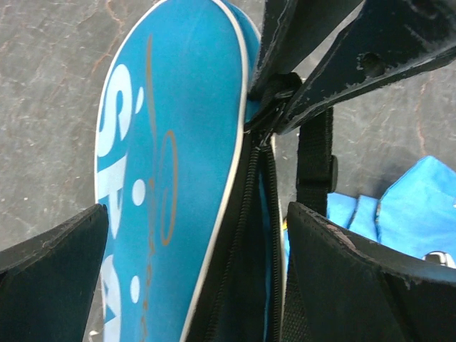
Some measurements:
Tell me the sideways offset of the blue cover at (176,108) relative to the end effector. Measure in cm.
That's 1.3 cm to the left.
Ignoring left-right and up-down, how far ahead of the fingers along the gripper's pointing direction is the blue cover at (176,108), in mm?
About 71 mm along the axis.
